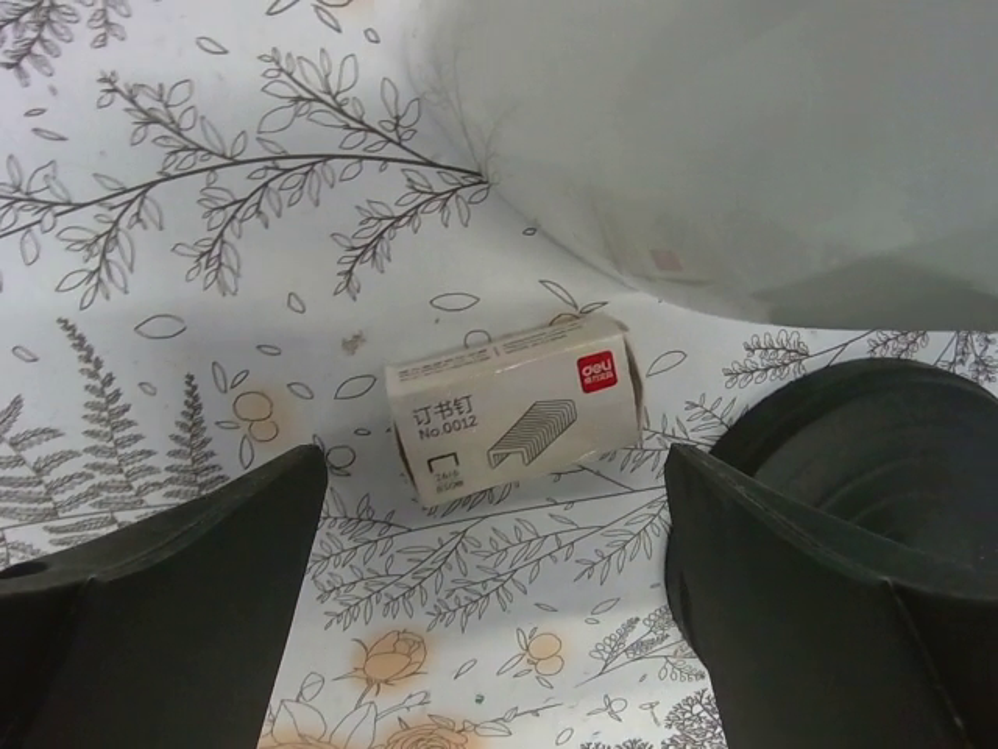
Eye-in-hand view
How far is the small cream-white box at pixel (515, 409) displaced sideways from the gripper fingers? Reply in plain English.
Just about 0.2 inches to the right.
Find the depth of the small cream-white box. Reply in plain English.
The small cream-white box sits about 5.5 inches away.
